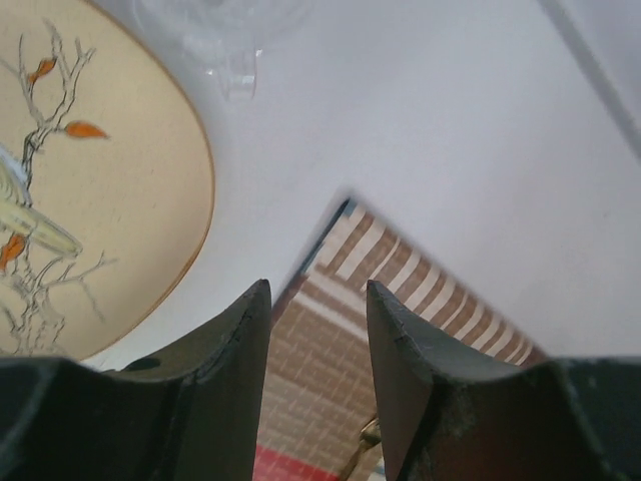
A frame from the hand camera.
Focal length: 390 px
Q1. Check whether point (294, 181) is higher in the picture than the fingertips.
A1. Yes.

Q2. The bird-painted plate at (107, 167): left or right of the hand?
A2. Left.

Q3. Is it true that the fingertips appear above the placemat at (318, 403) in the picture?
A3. Yes.

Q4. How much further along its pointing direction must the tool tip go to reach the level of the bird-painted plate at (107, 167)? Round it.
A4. 9 centimetres.

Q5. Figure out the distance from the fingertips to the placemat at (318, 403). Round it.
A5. 19 centimetres.

